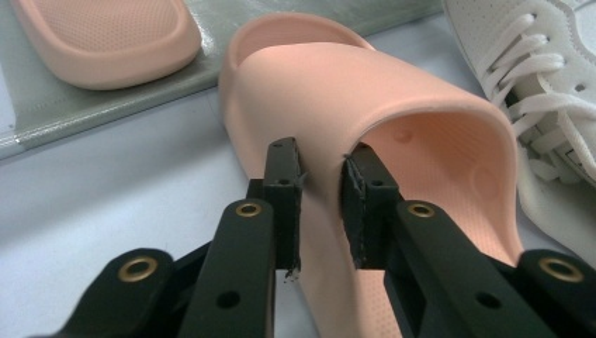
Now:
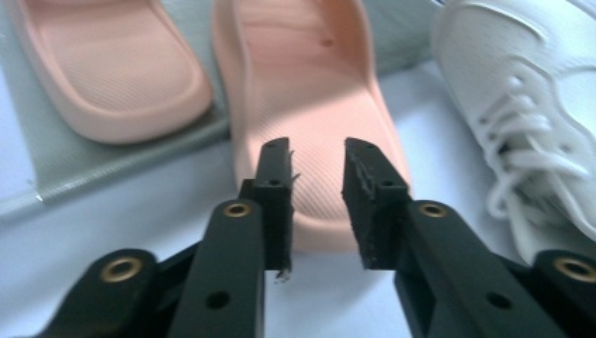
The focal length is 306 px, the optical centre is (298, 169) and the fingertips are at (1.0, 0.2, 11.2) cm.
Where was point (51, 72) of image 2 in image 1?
[29, 14]
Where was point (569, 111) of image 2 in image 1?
[587, 45]
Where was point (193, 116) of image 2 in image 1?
[178, 61]
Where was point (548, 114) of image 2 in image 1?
[563, 51]
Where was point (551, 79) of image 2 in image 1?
[569, 11]
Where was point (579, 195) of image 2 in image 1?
[593, 138]
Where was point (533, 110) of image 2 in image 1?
[546, 48]
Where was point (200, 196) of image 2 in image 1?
[189, 144]
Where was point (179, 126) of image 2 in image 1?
[163, 71]
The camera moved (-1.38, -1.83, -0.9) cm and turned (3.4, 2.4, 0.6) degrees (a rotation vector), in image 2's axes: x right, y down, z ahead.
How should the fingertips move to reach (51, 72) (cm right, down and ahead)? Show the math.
In image 1: (29, 14)
Lens distortion: small
Without the rotation = (29, 14) rotated by (-3.4, -2.4, -0.6) degrees = (12, 34)
Disparity in x = 12 - 51 = -39 px
Pixels from centre = 12 - 298 = -286 px
Depth = (focal length * move right - pixels from centre * move ahead) / disparity = (306 * (-1.38) - (-286) * (-0.9)) / (-39) = (-422.28 - 257.4) / (-39) = -679.68 / (-39) = 17.4 cm
Right of the camera ~ -14.2 cm
Down from the camera ~ -5.6 cm
Offset = (right, down, depth) - fingertips = (-14.2, -5.6, 17.4) - (1.0, 0.2, 11.2) = (-15.2, -5.8, 6.2) cm
Between the fingers? no
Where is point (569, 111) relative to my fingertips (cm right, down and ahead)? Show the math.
In image 1: (587, 45)
Lens distortion: small
Without the rotation = (587, 45) rotated by (-3.4, -2.4, -0.6) degrees = (557, 67)
Disparity in y = 67 - 111 = -44 px
Pixels from centre = 67 - 169 = -102 px
Depth = (focal length * move down - pixels from centre * move ahead) / disparity = (306 * (-1.83) - (-102) * (-0.9)) / (-44) = (-559.98 - 91.8) / (-44) = -651.78 / (-44) = 14.8 cm
Right of the camera ~ 13.3 cm
Down from the camera ~ -2.8 cm
Offset = (right, down, depth) - fingertips = (13.3, -2.8, 14.8) - (1.0, 0.2, 11.2) = (12.3, -3.0, 3.6) cm
Between the fingers? no
